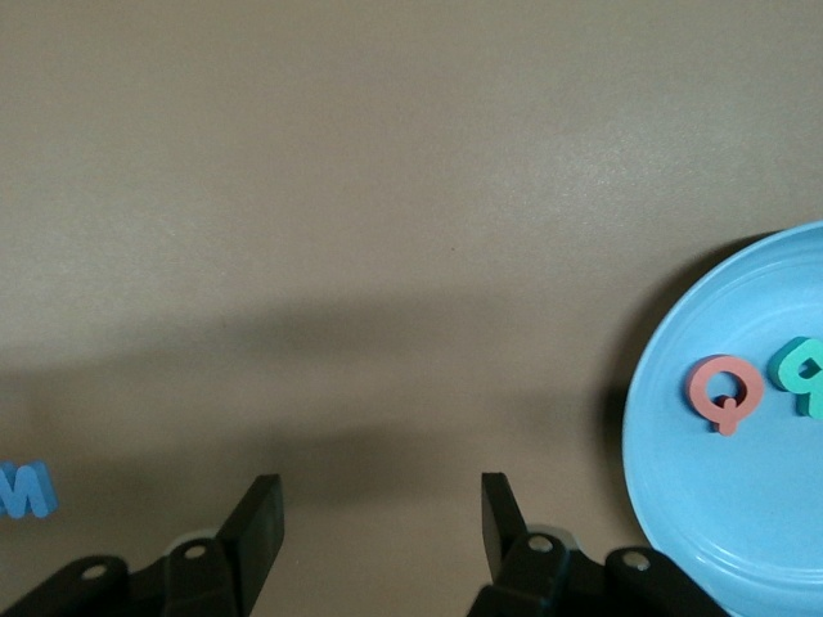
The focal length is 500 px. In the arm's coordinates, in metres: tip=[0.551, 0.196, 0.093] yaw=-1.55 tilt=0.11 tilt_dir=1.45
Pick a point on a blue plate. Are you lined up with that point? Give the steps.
Blue plate: at (729, 507)
Going straight down, the gripper lands at: (412, 405)
Error right in the image ≈ 0.159 m
Error up in the image ≈ -0.048 m
Image right, in the arm's axes = (cos(yaw), sin(yaw)) = (cos(-1.55), sin(-1.55)) = (0.021, -1.000)
Image up, in the arm's axes = (-sin(yaw), cos(yaw)) = (1.000, 0.021)
Move = error right · image right + error up · image up = 0.159 · (0.021, -1.000) + (-0.048) · (1.000, 0.021) = (-0.045, -0.160) m
New position = tip + move = (0.551, 0.196) + (-0.045, -0.160) = (0.506, 0.036) m
Distance to move = √((-0.045)² + (-0.160)²) = 0.166 m
Lined up (within 0.02 m)? 0.166 ≥ 0.02, so no
